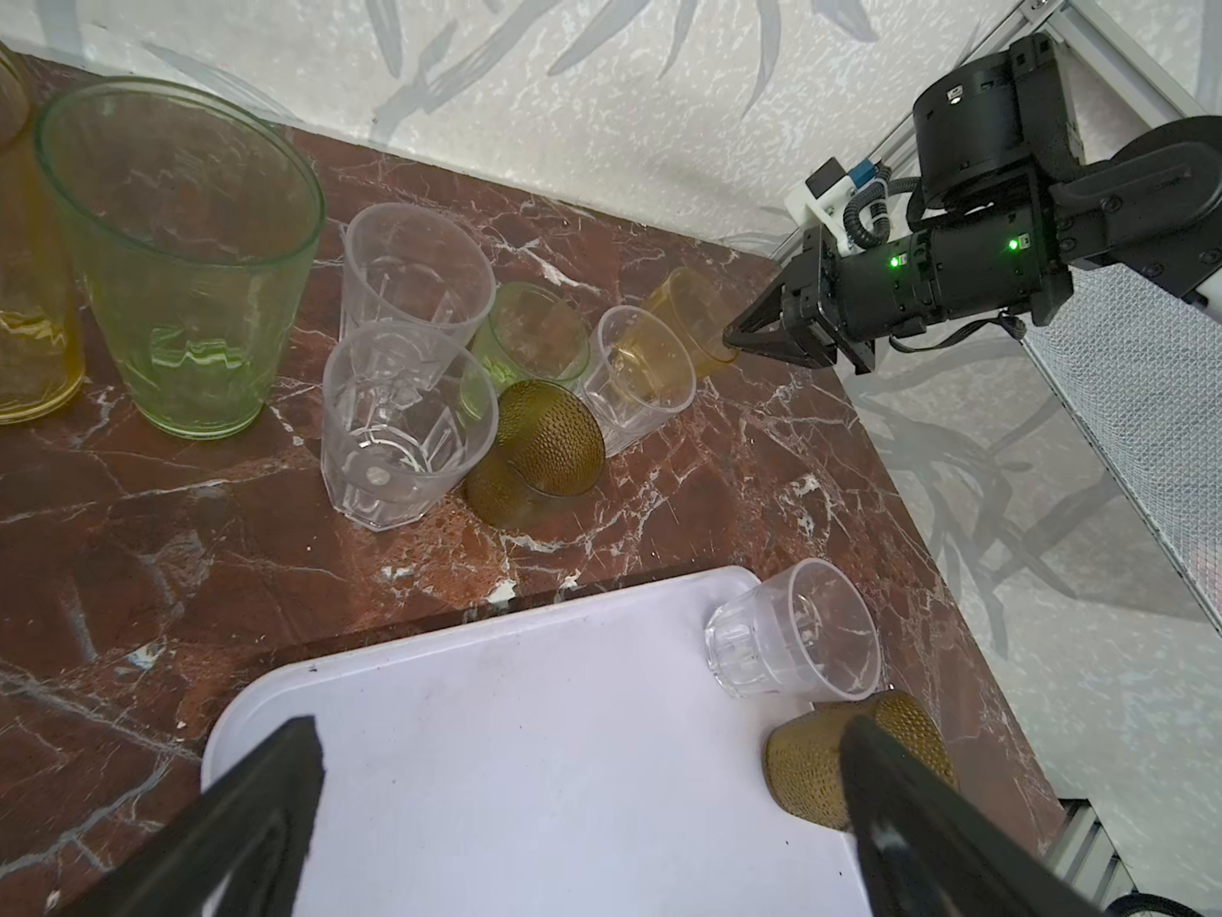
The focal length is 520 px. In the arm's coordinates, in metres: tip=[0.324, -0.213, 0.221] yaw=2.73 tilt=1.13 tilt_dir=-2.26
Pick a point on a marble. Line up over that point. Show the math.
Marble: at (96, 568)
Going straight down, the gripper lands at: (360, 800)
Error right in the image ≈ -0.132 m
Error up in the image ≈ 0.083 m
Image right, in the arm's axes = (cos(yaw), sin(yaw)) = (cos(2.73), sin(2.73)) = (-0.916, 0.400)
Image up, in the arm's axes = (-sin(yaw), cos(yaw)) = (-0.400, -0.916)
Move = error right × image right + error up × image up = -0.132 × (-0.916, 0.400) + 0.083 × (-0.400, -0.916) = (0.088, -0.129) m
Target = tip + move = (0.324, -0.213) + (0.088, -0.129) = (0.412, -0.342) m
Length of the move = √(0.088² + (-0.129)²) = 0.156 m
Lined up before moving (within 0.02 m)? 0.156 ≥ 0.02, so no
